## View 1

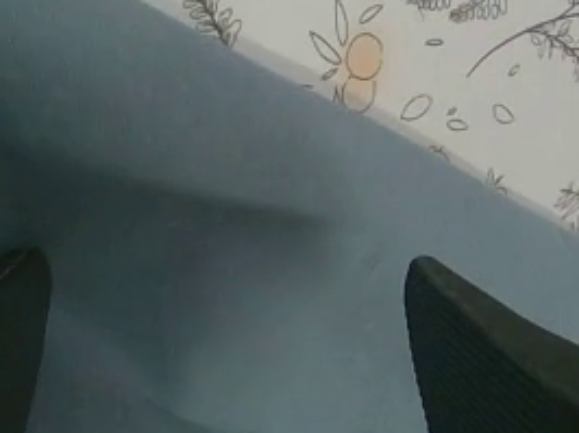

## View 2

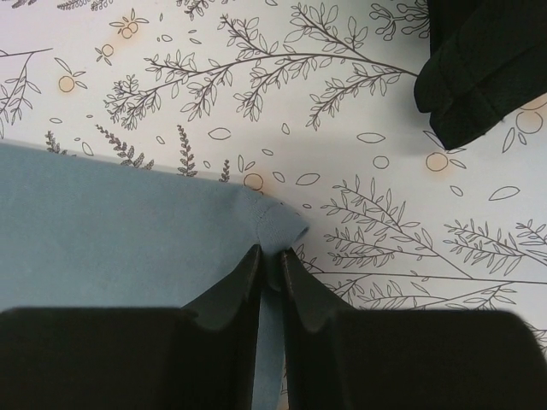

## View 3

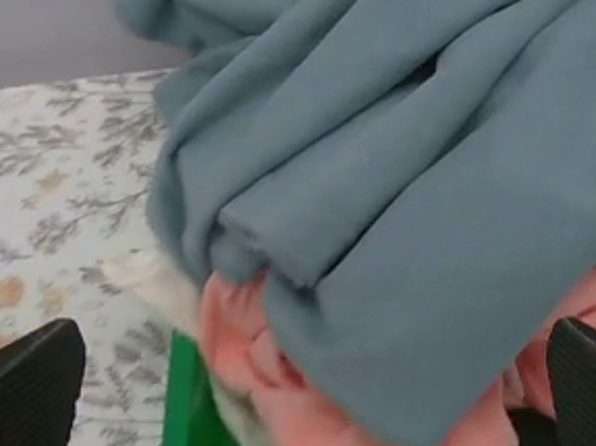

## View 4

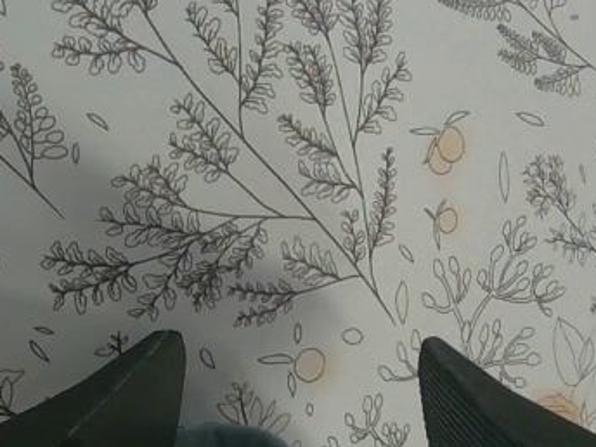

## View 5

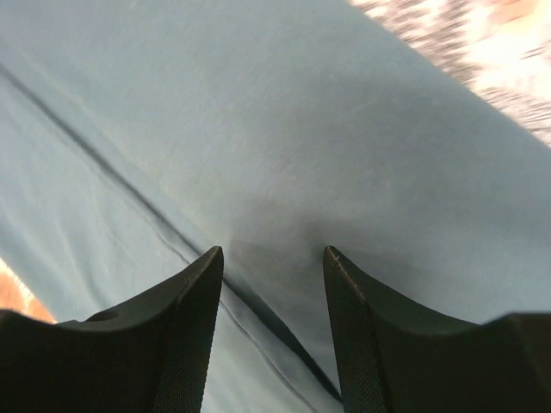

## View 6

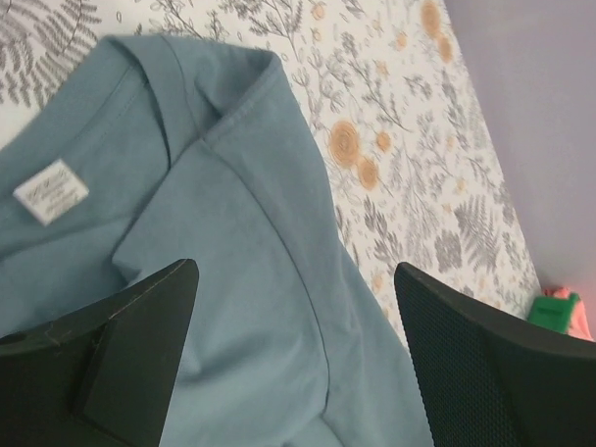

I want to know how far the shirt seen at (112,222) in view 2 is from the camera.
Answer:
around 16.6 cm
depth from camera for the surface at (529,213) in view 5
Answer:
around 11.9 cm
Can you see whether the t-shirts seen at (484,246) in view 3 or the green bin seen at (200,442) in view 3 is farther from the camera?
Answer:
the green bin
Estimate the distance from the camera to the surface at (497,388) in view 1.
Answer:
around 10.0 cm
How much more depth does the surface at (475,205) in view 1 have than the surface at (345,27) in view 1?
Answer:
around 3.2 cm
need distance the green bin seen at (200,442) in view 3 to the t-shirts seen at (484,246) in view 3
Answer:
around 16.1 cm
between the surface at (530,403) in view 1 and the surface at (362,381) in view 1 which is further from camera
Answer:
the surface at (362,381) in view 1
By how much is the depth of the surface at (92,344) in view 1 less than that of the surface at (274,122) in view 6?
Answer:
8.5 cm
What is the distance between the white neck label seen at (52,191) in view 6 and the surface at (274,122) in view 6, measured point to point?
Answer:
around 12.9 cm
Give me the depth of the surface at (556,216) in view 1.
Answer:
around 24.5 cm
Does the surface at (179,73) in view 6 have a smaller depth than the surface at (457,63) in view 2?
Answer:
no
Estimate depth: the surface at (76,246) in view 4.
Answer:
around 14.1 cm
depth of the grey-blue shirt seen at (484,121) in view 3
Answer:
around 26.0 cm
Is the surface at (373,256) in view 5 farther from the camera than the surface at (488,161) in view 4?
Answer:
no
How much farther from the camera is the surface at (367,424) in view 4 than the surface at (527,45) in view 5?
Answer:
7.1 cm
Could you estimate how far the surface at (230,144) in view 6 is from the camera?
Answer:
around 23.8 cm
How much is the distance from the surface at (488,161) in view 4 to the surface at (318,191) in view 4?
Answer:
around 5.4 cm
